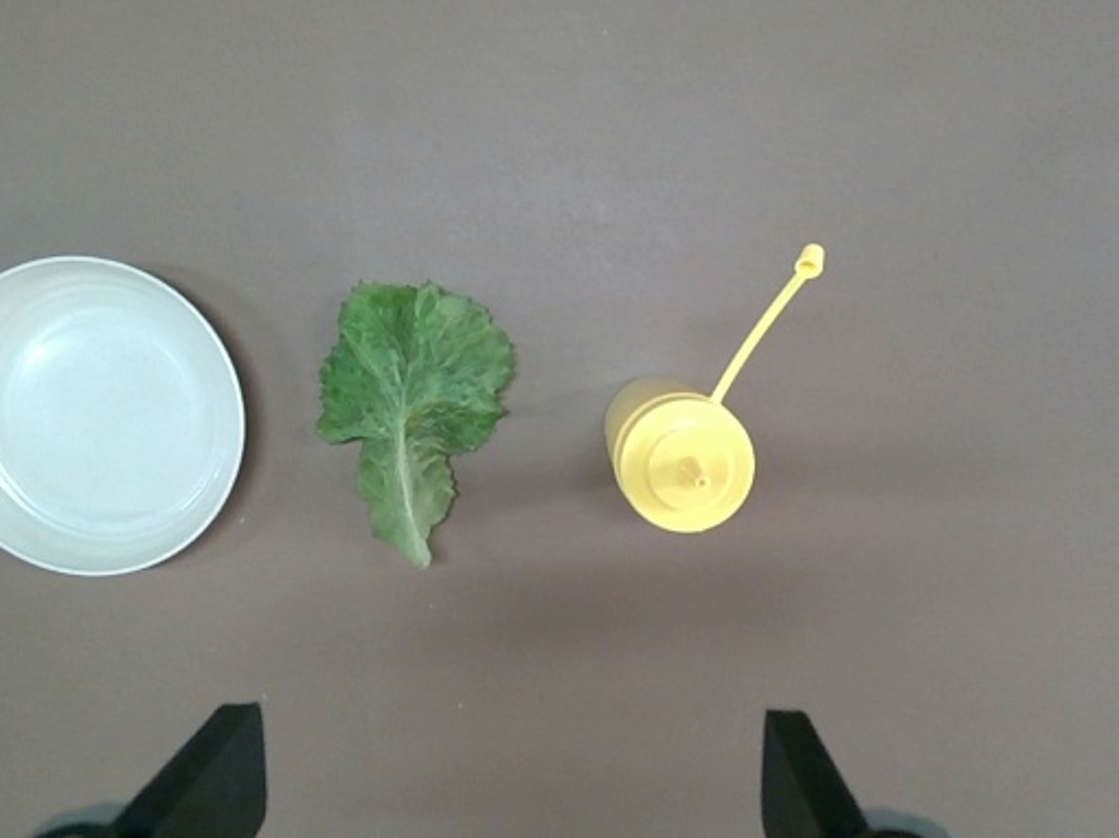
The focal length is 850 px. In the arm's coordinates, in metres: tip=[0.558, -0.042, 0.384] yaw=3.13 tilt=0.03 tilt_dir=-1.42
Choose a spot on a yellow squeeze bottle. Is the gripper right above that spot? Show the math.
Yellow squeeze bottle: pixel (676, 446)
Where the gripper would land: (558, 464)
Error right in the image: about 0.056 m
Error up in the image: about 0.030 m
Image right, in the arm's axes = (cos(yaw), sin(yaw)) = (cos(3.13), sin(3.13)) = (-1.000, 0.012)
Image up, in the arm's axes = (-sin(yaw), cos(yaw)) = (-0.012, -1.000)
Move = error right * image right + error up * image up = 0.056 * (-1.000, 0.012) + 0.030 * (-0.012, -1.000) = (-0.056, -0.029) m
New position = tip + move = (0.558, -0.042) + (-0.056, -0.029) = (0.502, -0.071) m
Length of the move = sqrt((-0.056)^2 + (-0.029)^2) = 0.063 m
Lined up (within 0.02 m)? 0.063 >= 0.02, so no
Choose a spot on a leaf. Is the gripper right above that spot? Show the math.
Leaf: pixel (413, 376)
Where the gripper would land: (558, 464)
Error right in the image: about -0.089 m
Error up in the image: about 0.058 m
Image right, in the arm's axes = (cos(yaw), sin(yaw)) = (cos(3.13), sin(3.13)) = (-1.000, 0.012)
Image up, in the arm's axes = (-sin(yaw), cos(yaw)) = (-0.012, -1.000)
Move = error right * image right + error up * image up = -0.089 * (-1.000, 0.012) + 0.058 * (-0.012, -1.000) = (0.088, -0.059) m
New position = tip + move = (0.558, -0.042) + (0.088, -0.059) = (0.646, -0.101) m
Length of the move = sqrt(0.088^2 + (-0.059)^2) = 0.106 m
Lined up (within 0.02 m)? 0.106 >= 0.02, so no
